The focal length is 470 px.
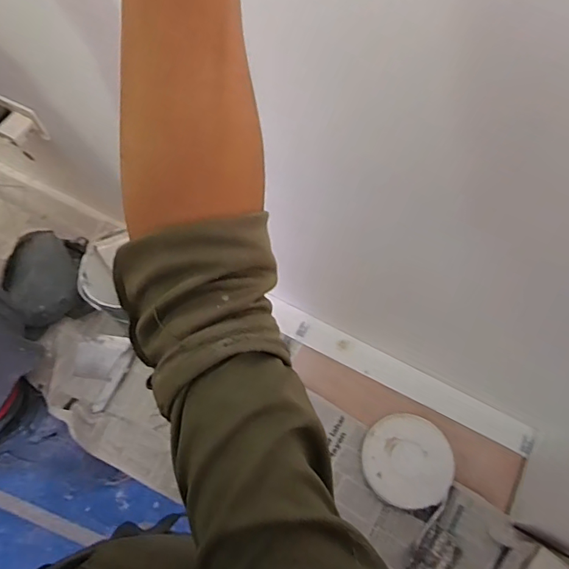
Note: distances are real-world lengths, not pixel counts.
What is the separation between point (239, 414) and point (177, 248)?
0.096 meters

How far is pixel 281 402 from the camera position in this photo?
247mm

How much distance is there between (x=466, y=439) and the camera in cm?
101.4

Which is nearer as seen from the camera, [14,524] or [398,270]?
[398,270]

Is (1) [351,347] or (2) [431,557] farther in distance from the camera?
(1) [351,347]

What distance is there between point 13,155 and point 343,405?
3.079 ft

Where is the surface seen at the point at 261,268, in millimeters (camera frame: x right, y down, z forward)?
(-14, -9, 275)

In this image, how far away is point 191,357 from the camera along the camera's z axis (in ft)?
0.819

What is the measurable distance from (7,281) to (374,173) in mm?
857

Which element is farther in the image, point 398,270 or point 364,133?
point 398,270

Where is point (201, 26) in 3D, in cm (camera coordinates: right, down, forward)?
(-3.8, -11.9, 21.7)

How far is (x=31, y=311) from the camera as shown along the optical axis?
3.409 feet

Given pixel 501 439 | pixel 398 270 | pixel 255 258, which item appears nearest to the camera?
pixel 255 258

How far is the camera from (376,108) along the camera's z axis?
0.738m

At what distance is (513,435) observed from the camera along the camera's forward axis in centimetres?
98.3

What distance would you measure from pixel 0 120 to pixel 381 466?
103.9 centimetres

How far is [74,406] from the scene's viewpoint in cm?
99.6

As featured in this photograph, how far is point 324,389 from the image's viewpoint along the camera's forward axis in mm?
1043

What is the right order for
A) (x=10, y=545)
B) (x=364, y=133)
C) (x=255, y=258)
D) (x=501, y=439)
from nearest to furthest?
(x=255, y=258), (x=364, y=133), (x=501, y=439), (x=10, y=545)

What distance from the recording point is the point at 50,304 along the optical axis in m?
1.042

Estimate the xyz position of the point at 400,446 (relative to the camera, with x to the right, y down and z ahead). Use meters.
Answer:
(0.236, 0.329, 0.957)

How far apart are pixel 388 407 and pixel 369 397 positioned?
0.067 m

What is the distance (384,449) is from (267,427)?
0.798m
